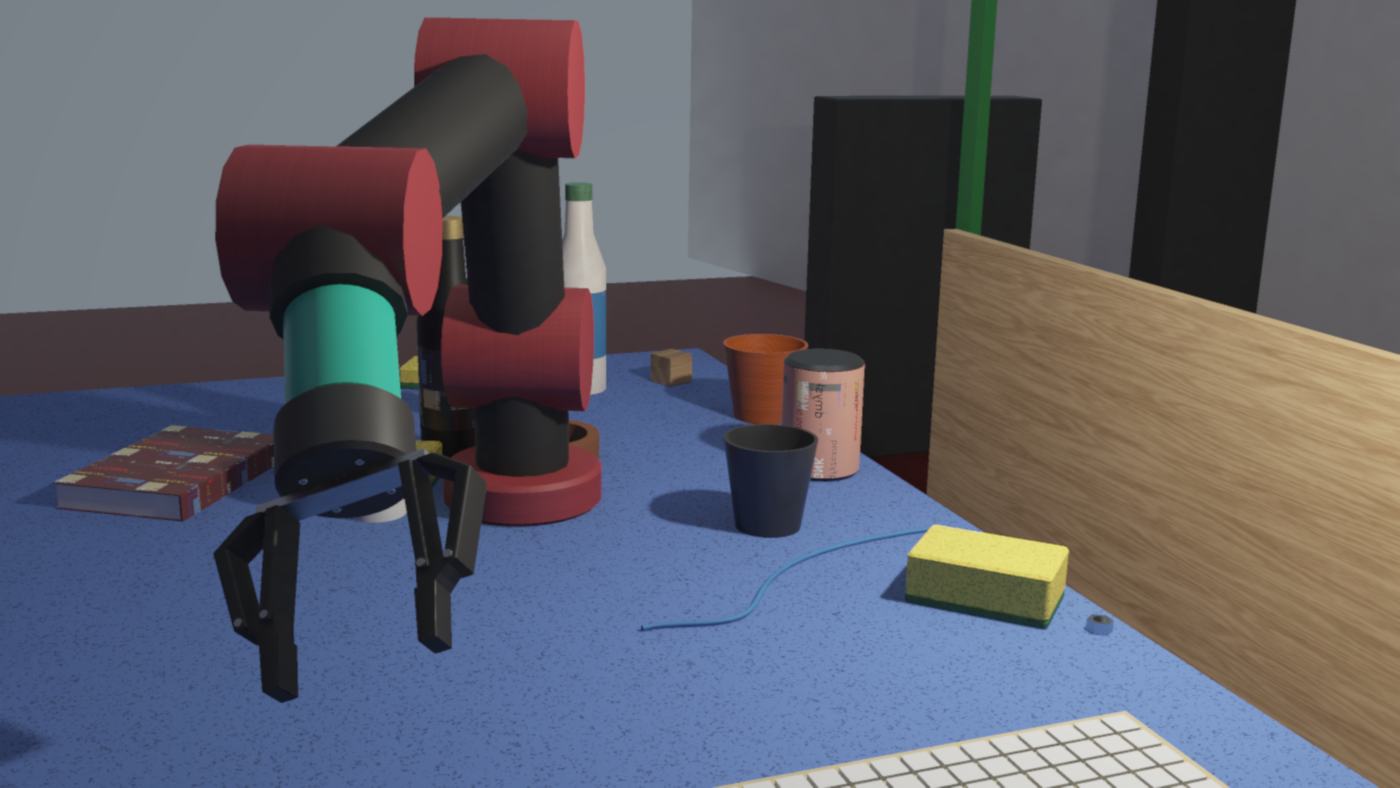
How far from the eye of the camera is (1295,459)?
129.5 cm

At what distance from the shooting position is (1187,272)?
2.493 m

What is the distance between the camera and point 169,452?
124.1 cm

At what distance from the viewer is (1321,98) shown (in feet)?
12.495

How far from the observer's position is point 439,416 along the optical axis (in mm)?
1261

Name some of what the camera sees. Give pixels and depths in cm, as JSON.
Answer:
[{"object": "can", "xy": [826, 407], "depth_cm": 124.5}]

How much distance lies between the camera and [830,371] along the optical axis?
1.236 meters

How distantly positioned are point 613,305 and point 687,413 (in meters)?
4.079

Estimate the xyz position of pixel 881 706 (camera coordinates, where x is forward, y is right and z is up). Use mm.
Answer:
(856, 113, -194)

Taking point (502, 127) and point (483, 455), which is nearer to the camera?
point (502, 127)

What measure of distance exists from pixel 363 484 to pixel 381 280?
0.129 meters

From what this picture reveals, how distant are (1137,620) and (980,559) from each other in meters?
0.631

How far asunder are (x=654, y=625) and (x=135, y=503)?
483 mm

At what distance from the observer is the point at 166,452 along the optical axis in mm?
1240

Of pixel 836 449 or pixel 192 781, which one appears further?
pixel 836 449

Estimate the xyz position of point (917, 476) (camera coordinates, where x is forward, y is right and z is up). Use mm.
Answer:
(3532, 557, -211)

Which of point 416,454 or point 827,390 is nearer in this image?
point 416,454

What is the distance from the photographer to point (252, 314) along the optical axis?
5.237m
